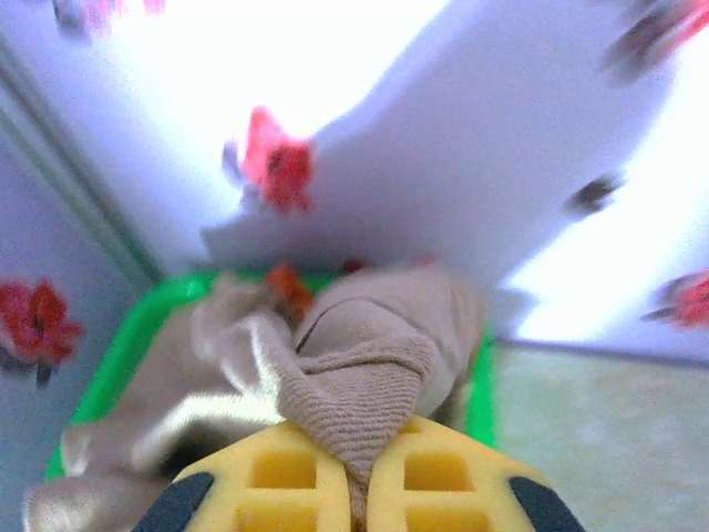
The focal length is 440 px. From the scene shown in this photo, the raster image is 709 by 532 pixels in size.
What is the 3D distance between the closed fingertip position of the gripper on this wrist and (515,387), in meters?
0.430

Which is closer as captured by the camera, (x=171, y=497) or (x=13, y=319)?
(x=171, y=497)

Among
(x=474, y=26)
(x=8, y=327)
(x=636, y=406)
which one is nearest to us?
(x=474, y=26)

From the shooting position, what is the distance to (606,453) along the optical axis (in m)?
0.424

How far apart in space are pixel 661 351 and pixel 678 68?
1.104 feet

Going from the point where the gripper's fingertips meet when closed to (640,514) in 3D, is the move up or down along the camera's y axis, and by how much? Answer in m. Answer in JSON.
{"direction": "down", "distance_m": 0.196}

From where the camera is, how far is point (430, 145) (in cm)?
33.3

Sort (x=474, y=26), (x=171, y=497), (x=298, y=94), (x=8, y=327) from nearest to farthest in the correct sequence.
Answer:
(x=171, y=497) → (x=474, y=26) → (x=298, y=94) → (x=8, y=327)

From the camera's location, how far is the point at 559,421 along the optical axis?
0.447 meters

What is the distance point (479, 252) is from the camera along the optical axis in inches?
16.25

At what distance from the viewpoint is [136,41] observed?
1.007ft

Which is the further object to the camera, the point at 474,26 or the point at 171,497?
the point at 474,26

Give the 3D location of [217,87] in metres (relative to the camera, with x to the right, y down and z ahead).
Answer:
(-0.103, -0.134, 0.326)

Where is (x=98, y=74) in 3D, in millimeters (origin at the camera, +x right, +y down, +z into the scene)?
(-200, -148, 335)

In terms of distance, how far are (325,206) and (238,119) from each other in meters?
0.107

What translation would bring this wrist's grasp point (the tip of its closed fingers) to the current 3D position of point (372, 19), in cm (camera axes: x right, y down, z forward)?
(1.0, -18.3, 17.3)

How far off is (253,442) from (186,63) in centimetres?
31.8

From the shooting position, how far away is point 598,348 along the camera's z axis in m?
0.492

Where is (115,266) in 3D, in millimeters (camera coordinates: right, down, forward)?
(-273, 1, 494)

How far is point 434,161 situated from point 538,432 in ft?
0.983

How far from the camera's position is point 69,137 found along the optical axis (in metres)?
0.388

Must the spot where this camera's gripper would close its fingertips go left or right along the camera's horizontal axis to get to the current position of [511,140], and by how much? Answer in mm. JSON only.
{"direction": "right", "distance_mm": 113}

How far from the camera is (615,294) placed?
421 mm

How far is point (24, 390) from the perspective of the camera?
0.400m

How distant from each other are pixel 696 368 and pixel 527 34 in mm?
421

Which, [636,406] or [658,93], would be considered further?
[636,406]

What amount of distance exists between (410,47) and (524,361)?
363mm
